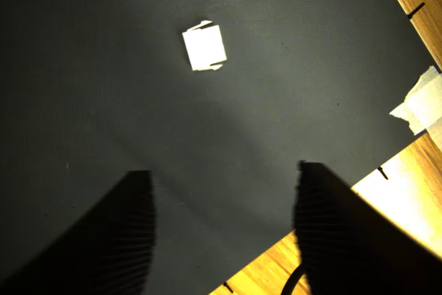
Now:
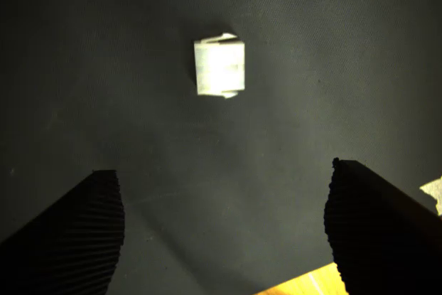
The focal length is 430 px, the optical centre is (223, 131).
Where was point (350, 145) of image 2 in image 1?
[321, 90]
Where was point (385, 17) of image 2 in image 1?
out of view
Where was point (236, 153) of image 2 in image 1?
[233, 114]
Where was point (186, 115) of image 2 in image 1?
[188, 91]
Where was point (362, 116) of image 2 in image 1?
[324, 64]
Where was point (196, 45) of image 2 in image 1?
[184, 34]
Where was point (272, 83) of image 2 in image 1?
[247, 53]
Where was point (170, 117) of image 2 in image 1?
[177, 95]
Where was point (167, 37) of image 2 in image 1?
[161, 34]
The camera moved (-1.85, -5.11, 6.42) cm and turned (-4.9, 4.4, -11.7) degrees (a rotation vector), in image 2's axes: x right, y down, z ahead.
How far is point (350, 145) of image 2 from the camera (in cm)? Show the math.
In image 1: (321, 90)
Lens distortion: small
Corrected for the turn = (321, 90) rotated by (4.9, -4.4, 11.7) degrees = (298, 71)
Disparity in y = 71 - 145 = -74 px
Pixels from centre = 71 - 131 = -60 px
Depth = (focal length * move down - pixels from centre * move ahead) / disparity = (430 * (-5.11) - (-60) * 6.42) / (-74) = (-2197.3 - (-385.2)) / (-74) = -1812.1 / (-74) = 24.5 cm
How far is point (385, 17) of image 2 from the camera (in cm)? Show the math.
In image 1: out of view, so can't triangulate
Depth by eye: about 21.7 cm
